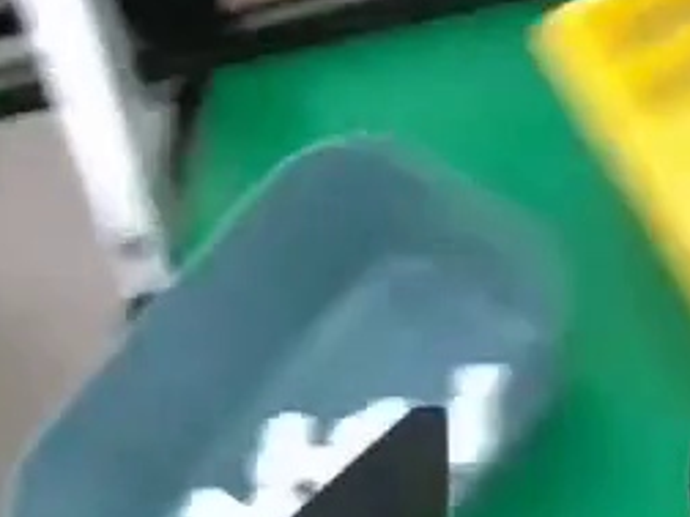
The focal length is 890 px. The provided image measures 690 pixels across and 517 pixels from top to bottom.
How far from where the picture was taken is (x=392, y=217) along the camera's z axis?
277mm

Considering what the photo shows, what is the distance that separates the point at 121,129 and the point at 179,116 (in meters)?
0.055

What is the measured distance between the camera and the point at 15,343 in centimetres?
153.5

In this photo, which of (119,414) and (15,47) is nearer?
(119,414)

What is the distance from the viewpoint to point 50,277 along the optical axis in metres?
1.582

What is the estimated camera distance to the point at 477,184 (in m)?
0.312

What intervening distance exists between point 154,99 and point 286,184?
0.158m

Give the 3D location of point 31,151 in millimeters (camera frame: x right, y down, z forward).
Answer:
(-580, -199, 1791)

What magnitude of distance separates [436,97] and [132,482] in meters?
0.174

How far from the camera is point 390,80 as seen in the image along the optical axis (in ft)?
1.161

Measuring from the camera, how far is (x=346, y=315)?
0.298 meters

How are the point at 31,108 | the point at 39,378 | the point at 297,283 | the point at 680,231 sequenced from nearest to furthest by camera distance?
the point at 680,231, the point at 297,283, the point at 31,108, the point at 39,378

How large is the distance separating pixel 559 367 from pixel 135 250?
0.172 meters

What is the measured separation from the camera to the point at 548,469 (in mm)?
255

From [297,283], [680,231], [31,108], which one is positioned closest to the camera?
[680,231]

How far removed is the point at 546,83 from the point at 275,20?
12.0cm

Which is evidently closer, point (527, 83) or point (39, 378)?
point (527, 83)

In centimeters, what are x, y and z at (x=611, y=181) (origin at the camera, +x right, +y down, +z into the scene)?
(9.0, -2.6, 28.8)

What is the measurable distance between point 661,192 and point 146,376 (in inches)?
6.21

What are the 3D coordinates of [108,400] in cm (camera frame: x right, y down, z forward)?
(-6.7, 4.2, 26.9)

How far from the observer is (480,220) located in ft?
0.776

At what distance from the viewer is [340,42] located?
37.5cm

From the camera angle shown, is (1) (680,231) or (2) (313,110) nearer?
(1) (680,231)
